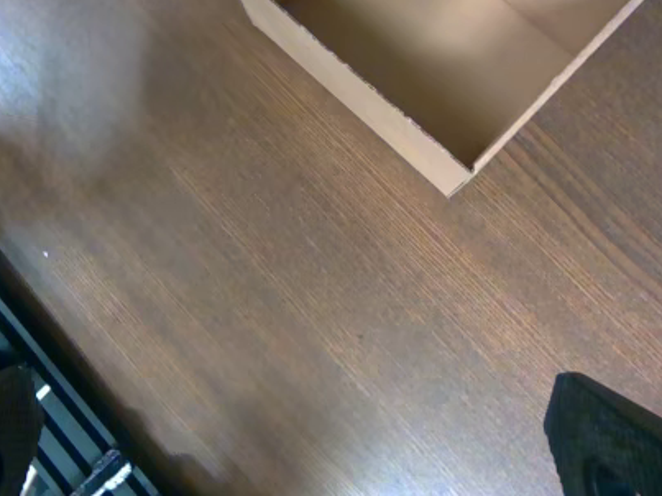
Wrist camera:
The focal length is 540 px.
What three-part shift, in the hand's frame, reaches the box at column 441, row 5 in centimetres?
=> Shift 10.2 centimeters to the right, 3.9 centimeters up and 33.4 centimeters forward.
